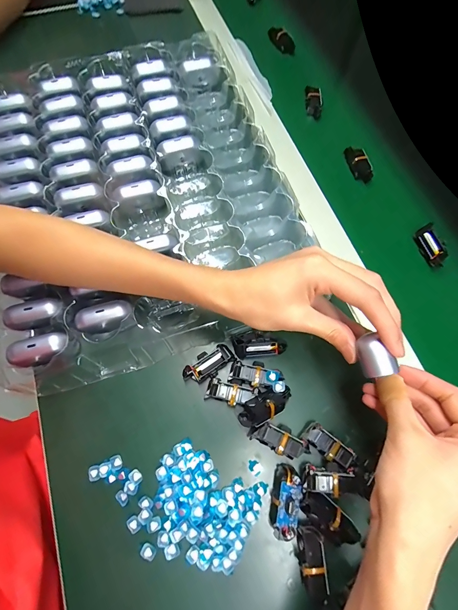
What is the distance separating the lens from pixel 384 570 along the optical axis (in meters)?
0.175

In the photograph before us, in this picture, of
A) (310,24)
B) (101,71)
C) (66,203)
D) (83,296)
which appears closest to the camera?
(83,296)

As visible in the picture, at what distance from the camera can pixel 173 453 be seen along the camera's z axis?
0.278 metres

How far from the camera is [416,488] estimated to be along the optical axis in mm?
183

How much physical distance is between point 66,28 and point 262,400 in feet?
2.390

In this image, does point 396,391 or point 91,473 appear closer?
point 396,391

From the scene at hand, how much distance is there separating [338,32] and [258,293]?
802 millimetres

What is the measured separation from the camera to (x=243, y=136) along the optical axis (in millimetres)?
415

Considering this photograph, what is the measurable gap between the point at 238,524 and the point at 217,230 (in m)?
0.311

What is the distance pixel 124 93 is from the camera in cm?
40.8

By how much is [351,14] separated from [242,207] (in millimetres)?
674

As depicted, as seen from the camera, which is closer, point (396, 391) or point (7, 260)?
point (396, 391)

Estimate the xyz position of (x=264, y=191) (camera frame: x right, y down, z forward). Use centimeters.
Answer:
(4.7, -14.9, 38.2)

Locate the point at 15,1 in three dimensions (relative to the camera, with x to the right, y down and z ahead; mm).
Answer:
(-416, -592, 569)

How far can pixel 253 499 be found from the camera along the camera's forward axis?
0.266m

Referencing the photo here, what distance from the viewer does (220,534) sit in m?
0.254

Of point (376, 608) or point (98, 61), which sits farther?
point (98, 61)

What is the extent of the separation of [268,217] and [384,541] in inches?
12.77

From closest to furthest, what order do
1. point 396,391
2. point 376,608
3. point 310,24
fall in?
point 376,608
point 396,391
point 310,24

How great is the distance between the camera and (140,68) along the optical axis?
423 millimetres

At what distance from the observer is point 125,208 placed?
1.170 feet

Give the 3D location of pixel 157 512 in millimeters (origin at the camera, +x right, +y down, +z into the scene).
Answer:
(-64, 188, 262)

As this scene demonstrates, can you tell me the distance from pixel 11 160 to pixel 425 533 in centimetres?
53.7
